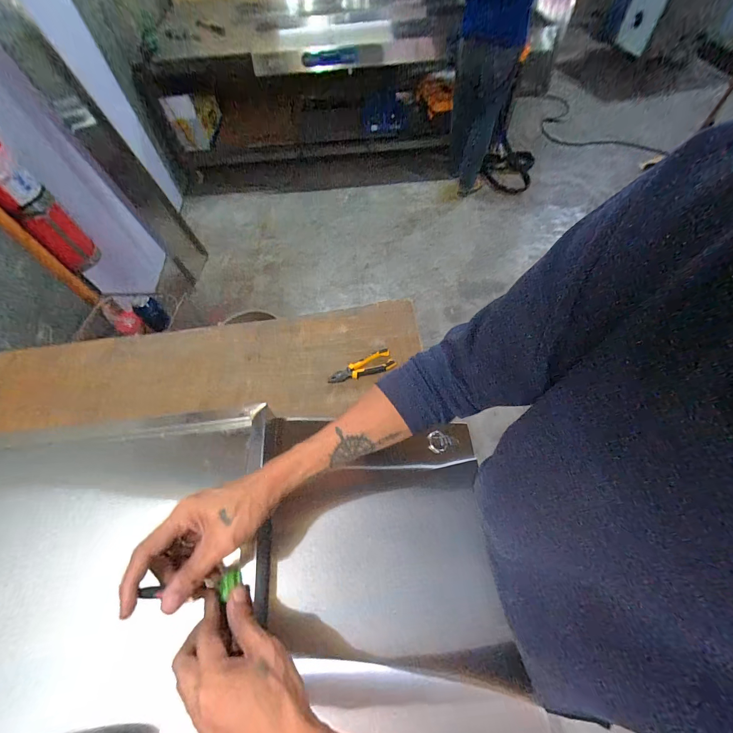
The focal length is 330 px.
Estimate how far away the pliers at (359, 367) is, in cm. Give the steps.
Opposite edges: (327, 381), (394, 359)
Real span across the line of sight ≈ 16.2 cm
Apparent span = √((394 − 327)² + (381 − 359)²) = 71 px
Depth = focal length × real span / apparent span = 330 × 16.2 / 71 = 75.3 cm
